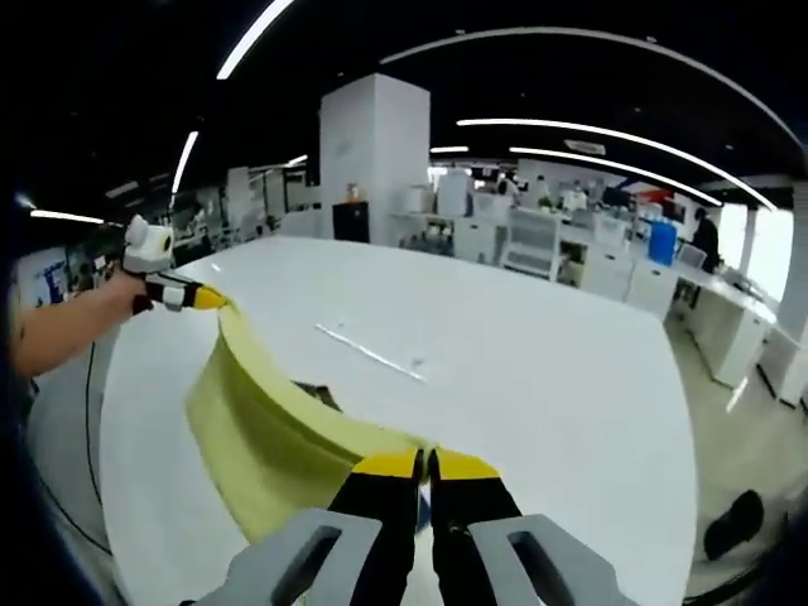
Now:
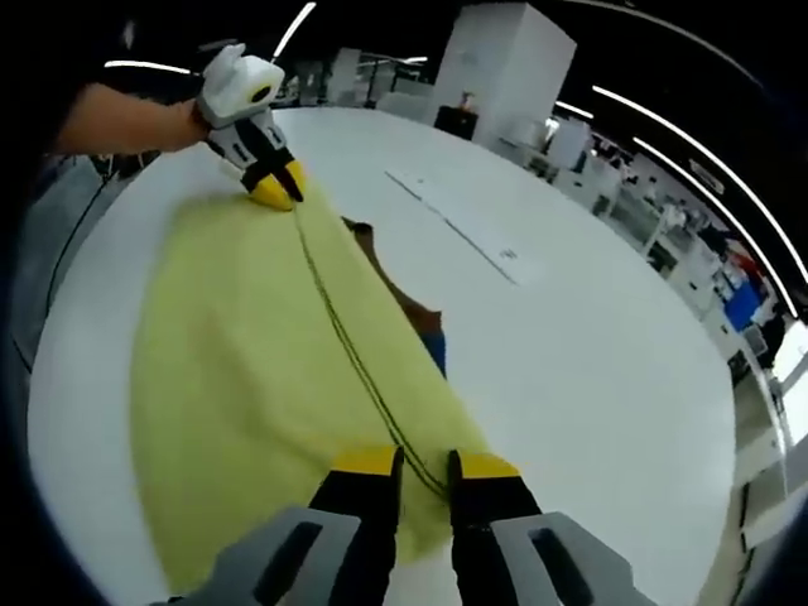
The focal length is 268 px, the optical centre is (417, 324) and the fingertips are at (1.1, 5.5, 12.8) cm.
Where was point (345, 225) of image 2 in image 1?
[303, 389]
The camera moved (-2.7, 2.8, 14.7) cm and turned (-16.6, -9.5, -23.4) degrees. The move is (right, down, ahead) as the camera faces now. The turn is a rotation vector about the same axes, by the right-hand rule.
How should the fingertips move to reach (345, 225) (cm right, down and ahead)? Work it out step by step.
Same point in image 1: (303, 389)
Lens distortion: too large to triangulate
Estimated depth ~ 22.9 cm
Right of the camera ~ -6.7 cm
Down from the camera ~ -9.2 cm
Offset = (right, down, depth) - fingertips = (-6.7, -9.2, 22.9) - (1.1, 5.5, 12.8) = (-7.8, -14.7, 10.1) cm
Between the fingers? no
